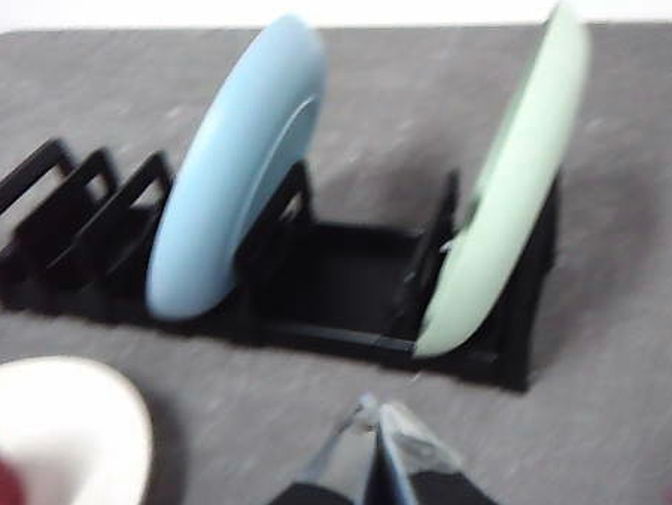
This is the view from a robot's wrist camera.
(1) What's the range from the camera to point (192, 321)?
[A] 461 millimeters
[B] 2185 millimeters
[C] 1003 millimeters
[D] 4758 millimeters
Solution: A
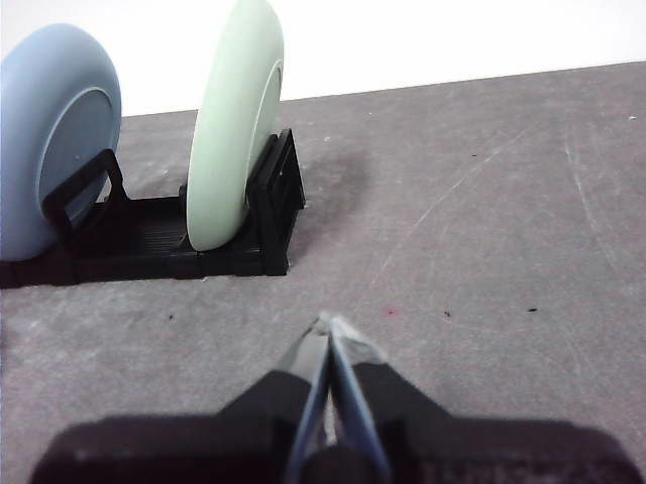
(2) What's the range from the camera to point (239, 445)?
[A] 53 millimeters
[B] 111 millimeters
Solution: A
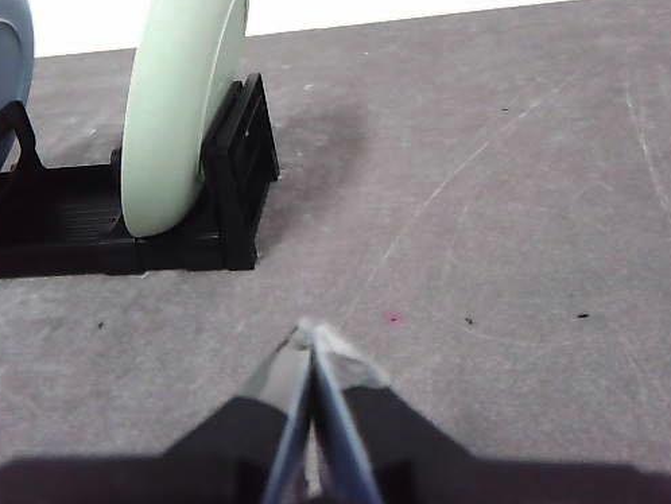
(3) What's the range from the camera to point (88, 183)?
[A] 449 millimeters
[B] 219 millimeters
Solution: A
